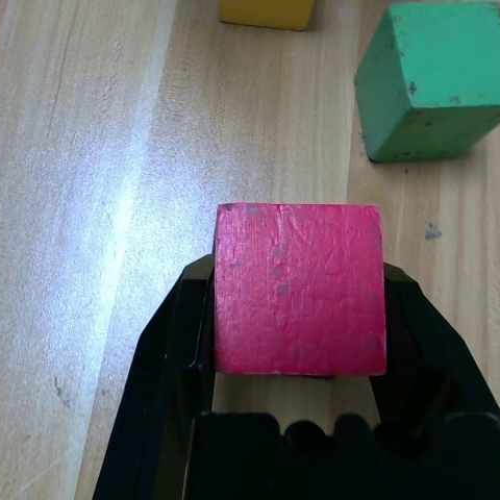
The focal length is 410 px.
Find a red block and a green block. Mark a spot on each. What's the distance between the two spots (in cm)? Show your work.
Red block: pixel (301, 307), depth ≈ 10.1 cm
Green block: pixel (438, 77), depth ≈ 13.0 cm
Offset across the image ≈ 8.4 cm
Depth offset = 13.0 - 10.1 = 2.9 cm
Distance = sqrt(offset across the image^2 + depth offset^2) = sqrt(8.4^2 + 2.9^2) = 8.9 cm
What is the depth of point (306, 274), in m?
0.103
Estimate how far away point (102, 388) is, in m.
0.136
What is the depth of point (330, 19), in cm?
18.3
